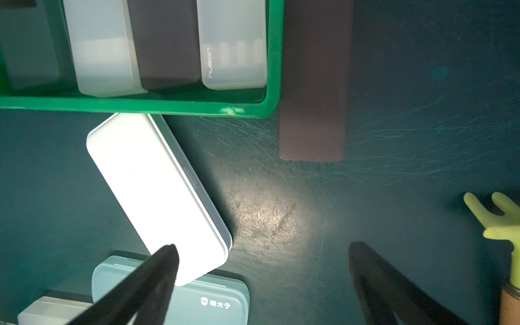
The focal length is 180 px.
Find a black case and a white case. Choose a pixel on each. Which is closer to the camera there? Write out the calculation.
Black case: pixel (163, 20), depth ≈ 18.2 cm
White case: pixel (134, 149), depth ≈ 20.5 cm
Comparison: 18.2 < 20.5
Answer: black case
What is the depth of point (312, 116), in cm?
18.4
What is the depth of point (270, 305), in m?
0.247
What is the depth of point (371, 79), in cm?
19.8
